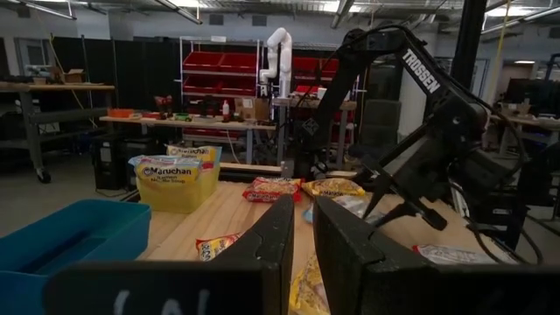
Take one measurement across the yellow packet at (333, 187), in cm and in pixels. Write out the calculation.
Real size ≈ 13.9 cm
Opposite edges: (302, 187), (361, 187)
Apparent size = 361 - 302 = 59 px
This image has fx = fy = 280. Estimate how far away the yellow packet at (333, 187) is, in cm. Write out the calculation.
Depth = focal length · real size / apparent size = 280 · 13.9 / 59 = 66.0 cm
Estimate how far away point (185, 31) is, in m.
4.756
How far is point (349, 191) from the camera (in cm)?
64.6
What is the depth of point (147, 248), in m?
0.456
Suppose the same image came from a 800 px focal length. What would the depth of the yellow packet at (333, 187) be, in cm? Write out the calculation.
Depth = focal length · real size / apparent size = 800 · 13.9 / 59 = 188.5 cm
